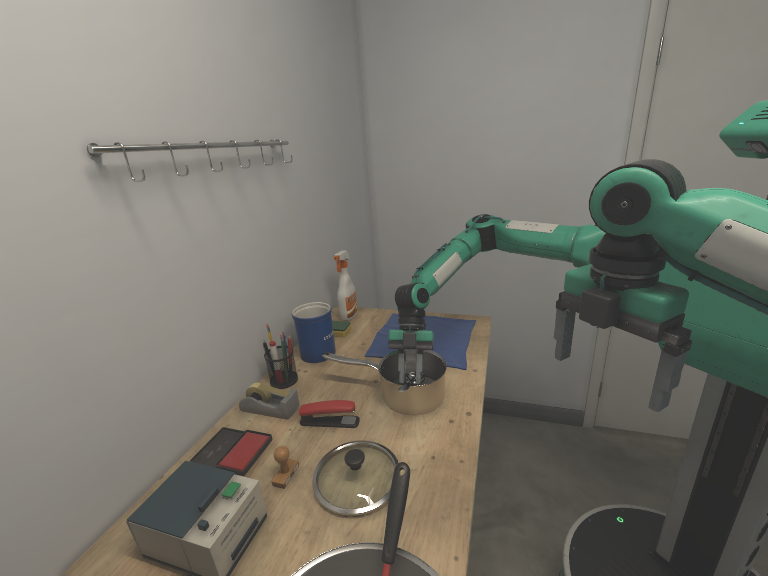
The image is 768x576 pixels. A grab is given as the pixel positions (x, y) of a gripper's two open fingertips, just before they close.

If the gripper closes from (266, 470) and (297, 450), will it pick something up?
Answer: Yes

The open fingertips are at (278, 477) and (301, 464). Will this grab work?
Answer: No

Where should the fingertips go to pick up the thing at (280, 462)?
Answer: [[271, 468], [294, 454]]

